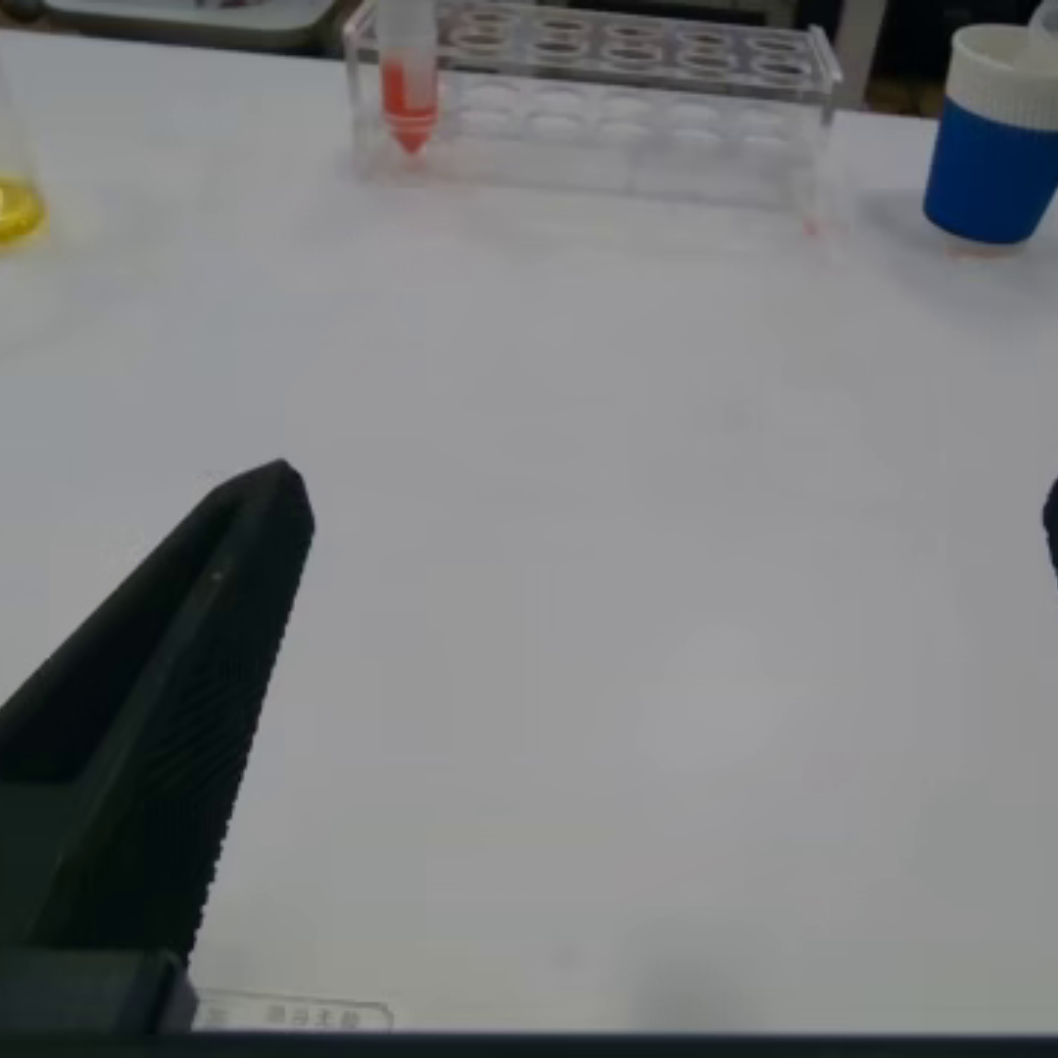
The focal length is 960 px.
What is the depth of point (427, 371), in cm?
37.9
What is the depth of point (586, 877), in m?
0.234
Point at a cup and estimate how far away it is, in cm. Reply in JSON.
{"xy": [1021, 113], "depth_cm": 43.1}
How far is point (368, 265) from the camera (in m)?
0.436
